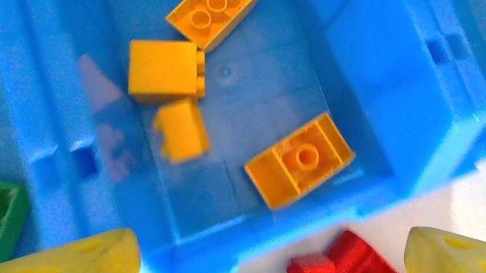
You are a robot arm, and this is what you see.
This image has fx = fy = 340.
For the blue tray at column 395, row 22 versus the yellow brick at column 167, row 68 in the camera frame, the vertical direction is up.
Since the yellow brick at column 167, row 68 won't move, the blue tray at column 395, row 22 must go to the left in the image to meet it.
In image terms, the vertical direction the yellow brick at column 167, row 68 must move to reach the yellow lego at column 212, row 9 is up.
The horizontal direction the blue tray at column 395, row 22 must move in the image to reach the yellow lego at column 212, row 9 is left.
